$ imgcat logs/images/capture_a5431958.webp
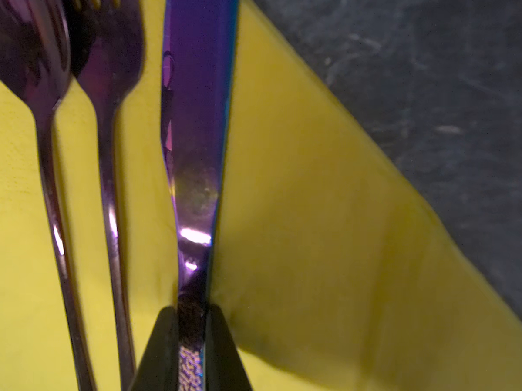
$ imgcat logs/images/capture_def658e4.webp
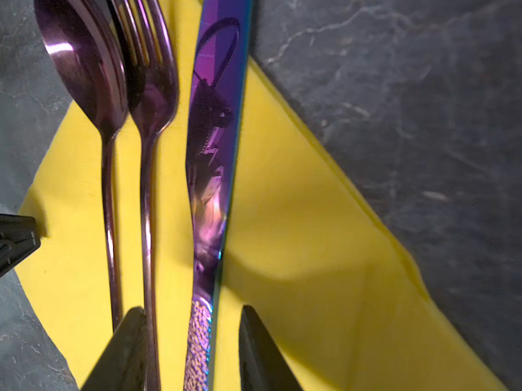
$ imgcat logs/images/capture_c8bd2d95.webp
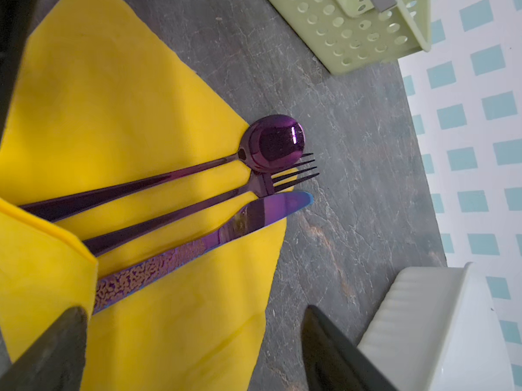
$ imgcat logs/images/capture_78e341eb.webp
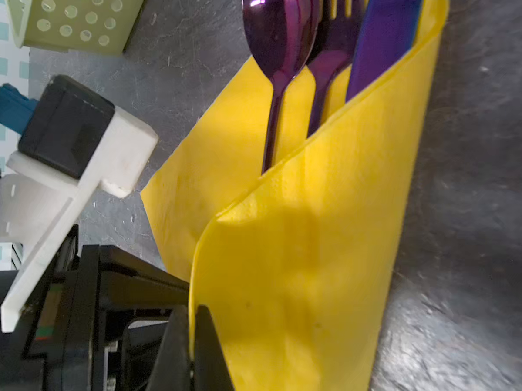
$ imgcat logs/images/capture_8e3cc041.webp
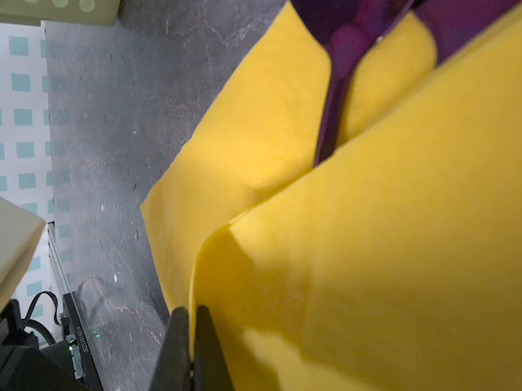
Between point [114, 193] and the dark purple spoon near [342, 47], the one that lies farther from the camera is point [114, 193].
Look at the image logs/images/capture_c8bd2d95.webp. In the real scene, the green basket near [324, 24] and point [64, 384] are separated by 0.294m, point to point.
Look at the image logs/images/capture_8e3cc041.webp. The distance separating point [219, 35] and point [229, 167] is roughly 0.049m.
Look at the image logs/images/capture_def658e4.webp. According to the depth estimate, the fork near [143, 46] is 0.087m from the camera.
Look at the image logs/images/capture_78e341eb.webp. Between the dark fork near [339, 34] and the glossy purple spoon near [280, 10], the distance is 0.027m.
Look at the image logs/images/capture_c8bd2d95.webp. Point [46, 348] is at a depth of 0.069m.
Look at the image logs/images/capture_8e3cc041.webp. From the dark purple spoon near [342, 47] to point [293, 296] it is 0.067m.
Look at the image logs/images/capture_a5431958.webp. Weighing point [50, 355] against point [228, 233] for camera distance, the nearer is point [228, 233].
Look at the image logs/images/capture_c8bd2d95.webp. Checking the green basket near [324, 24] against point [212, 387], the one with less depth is point [212, 387].
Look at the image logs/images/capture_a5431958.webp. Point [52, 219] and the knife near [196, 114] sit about 0.065m from each other.
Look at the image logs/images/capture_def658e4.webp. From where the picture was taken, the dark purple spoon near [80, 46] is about 0.082m away.
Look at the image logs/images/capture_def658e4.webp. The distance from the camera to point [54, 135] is 0.129m.
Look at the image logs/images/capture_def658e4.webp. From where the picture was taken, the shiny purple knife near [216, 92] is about 0.086m away.
